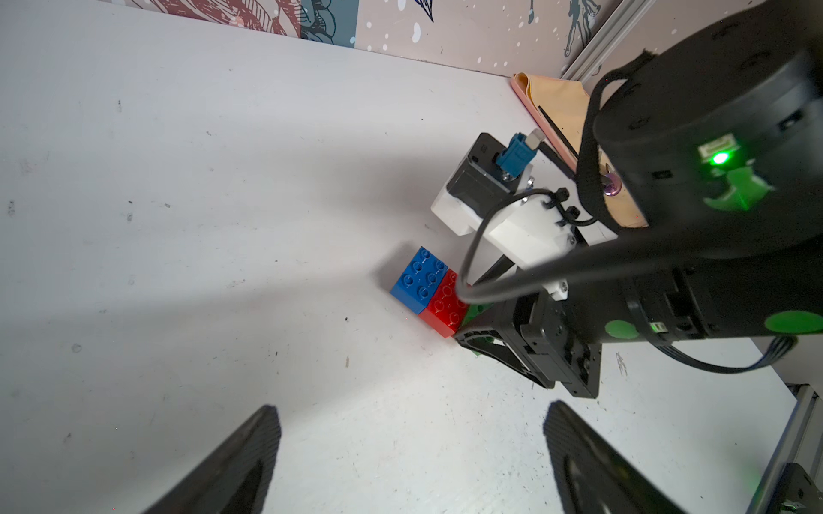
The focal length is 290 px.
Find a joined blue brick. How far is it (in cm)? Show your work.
Position in the image: (418, 282)
Edge pixels: (404, 304), (436, 258)
Apparent span = sqrt((436 - 404)^2 + (304 - 258)^2) = 56 px
Physical span ≈ 5.1 cm
Depth = focal length * physical span / apparent span = 290 * 5.1 / 56 = 26.4 cm
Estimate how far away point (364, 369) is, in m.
0.238
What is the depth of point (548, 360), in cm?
17.5
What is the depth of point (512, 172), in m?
0.184
